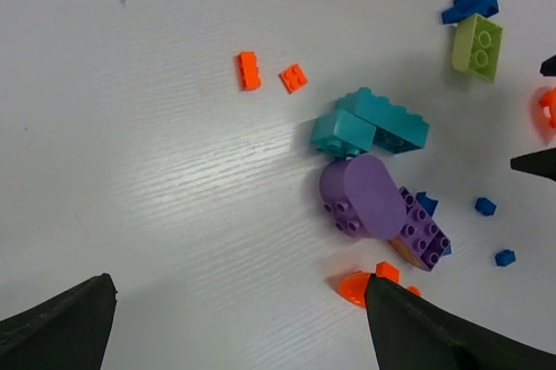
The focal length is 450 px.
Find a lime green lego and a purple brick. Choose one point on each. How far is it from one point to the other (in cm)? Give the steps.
Lime green lego: pixel (478, 36), depth ≈ 35.2 cm
Purple brick: pixel (358, 189), depth ≈ 30.0 cm
Gap in the image plane ≈ 16.8 cm
Depth gap = 35.2 - 30.0 = 5.2 cm
Total distance = √(gap in the image plane² + depth gap²) = √(16.8² + 5.2²) = 17.6 cm
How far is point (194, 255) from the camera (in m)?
0.288
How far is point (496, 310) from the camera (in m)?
0.394
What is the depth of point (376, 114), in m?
0.305
